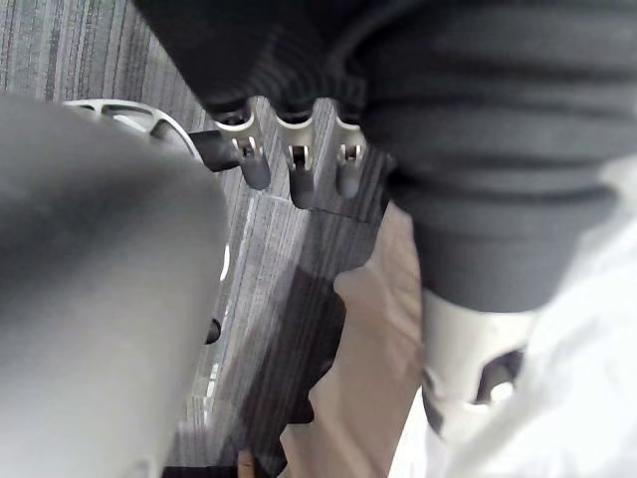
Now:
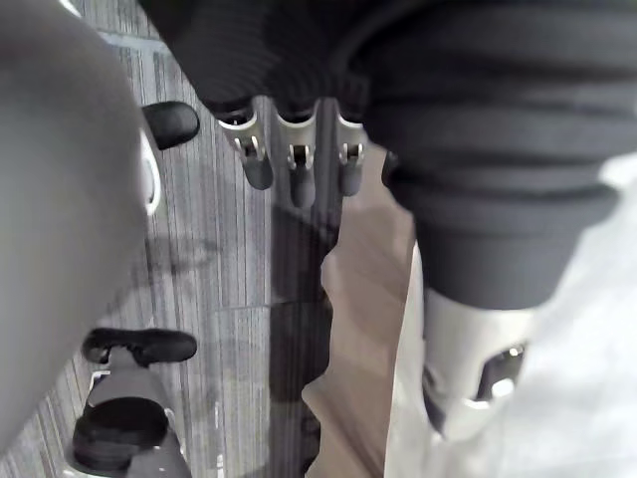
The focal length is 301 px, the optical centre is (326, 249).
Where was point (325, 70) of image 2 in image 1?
on the gripper
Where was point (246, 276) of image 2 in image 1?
hidden
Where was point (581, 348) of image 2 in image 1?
out of view
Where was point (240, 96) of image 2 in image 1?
on the gripper
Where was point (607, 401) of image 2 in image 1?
out of view
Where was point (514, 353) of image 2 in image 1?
on the gripper
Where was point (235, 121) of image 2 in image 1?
on the gripper
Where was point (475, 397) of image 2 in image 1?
on the gripper
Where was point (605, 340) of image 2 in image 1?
out of view
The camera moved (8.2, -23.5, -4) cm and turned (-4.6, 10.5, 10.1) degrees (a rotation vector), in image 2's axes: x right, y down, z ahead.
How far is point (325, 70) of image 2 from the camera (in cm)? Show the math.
In image 1: it moves with the camera, so can't triangulate
Depth by eye ≈ 6.9 cm
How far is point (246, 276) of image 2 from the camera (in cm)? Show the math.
In image 1: hidden, so can't triangulate
Depth by eye ≈ 68.1 cm
